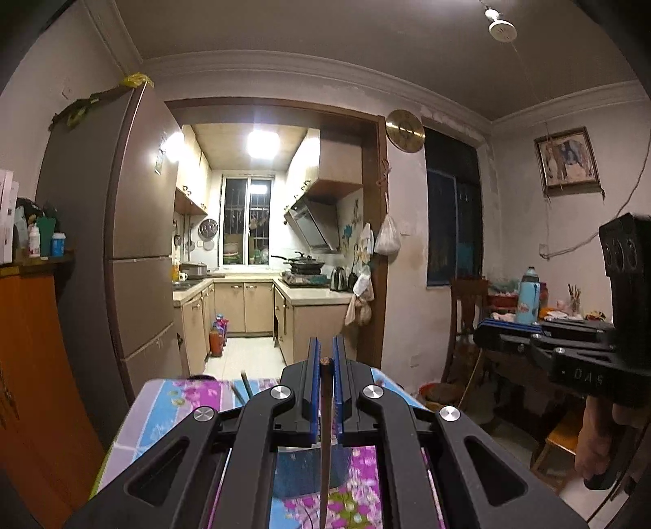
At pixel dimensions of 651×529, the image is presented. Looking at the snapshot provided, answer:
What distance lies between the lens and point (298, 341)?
179.9 centimetres

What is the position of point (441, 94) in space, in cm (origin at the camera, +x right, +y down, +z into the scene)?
(101.0, -158.0, 156.1)

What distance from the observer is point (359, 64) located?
4.420 ft

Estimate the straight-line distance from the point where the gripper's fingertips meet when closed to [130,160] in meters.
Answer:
0.967

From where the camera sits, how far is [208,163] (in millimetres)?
2885

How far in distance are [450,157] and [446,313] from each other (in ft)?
4.542

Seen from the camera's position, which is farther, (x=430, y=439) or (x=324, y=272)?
(x=324, y=272)

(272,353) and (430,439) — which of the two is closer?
(430,439)

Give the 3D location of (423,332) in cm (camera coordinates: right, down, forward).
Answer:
(76.4, 42.3, 179.3)

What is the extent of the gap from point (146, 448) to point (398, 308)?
1.624 metres

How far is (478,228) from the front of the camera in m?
2.041

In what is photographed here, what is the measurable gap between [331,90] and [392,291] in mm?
1494

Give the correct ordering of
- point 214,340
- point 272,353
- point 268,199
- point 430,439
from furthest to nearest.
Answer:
point 268,199 > point 272,353 > point 214,340 > point 430,439

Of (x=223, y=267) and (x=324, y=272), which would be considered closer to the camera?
(x=324, y=272)

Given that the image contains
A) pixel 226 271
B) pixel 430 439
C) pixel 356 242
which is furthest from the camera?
pixel 226 271

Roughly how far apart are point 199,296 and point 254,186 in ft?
6.773

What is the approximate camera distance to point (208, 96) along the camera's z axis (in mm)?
1191

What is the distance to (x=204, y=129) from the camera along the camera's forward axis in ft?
6.424

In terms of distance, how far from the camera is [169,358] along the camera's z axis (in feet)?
3.430

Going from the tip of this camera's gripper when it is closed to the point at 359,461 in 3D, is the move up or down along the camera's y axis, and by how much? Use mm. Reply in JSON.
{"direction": "down", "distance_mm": 329}

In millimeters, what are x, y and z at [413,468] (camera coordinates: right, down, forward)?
(22, 48, 47)

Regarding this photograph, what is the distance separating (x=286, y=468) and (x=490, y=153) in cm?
283.0

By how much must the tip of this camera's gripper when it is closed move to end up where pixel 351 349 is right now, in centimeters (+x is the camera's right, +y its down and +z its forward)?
(21.6, 54.4, 181.0)

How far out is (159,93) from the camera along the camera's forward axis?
42.43 inches

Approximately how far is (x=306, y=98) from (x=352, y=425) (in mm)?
1810

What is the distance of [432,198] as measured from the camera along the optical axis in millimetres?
1794

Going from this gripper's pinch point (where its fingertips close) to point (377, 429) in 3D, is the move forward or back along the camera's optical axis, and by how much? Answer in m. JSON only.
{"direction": "back", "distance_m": 0.064}
